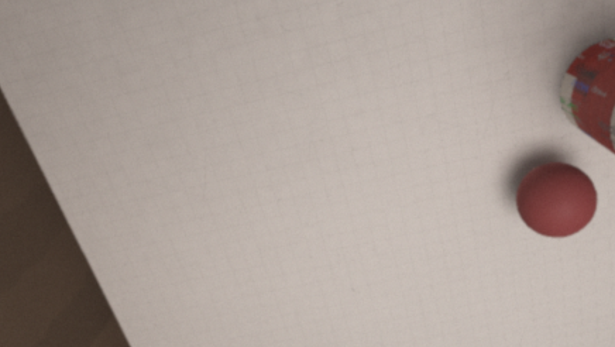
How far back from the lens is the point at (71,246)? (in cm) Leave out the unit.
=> 52.1
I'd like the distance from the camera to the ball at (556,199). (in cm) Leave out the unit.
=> 27.5
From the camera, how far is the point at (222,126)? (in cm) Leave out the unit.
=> 31.1
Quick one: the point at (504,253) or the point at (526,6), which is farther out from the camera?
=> point at (504,253)
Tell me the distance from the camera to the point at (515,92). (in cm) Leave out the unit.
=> 29.5
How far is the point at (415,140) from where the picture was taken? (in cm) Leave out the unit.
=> 30.8
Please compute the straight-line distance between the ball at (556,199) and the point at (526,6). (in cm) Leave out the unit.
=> 10.3
